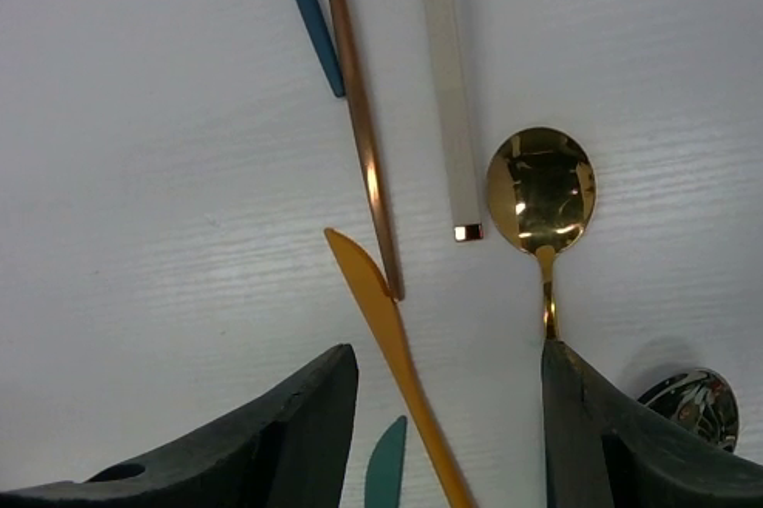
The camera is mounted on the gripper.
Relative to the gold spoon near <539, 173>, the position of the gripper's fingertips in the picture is lower.
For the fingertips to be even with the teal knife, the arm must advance 1.2 cm.
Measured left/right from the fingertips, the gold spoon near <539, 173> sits 3.1 cm to the right.
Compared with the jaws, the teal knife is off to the left.
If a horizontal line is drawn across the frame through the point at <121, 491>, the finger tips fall above it.
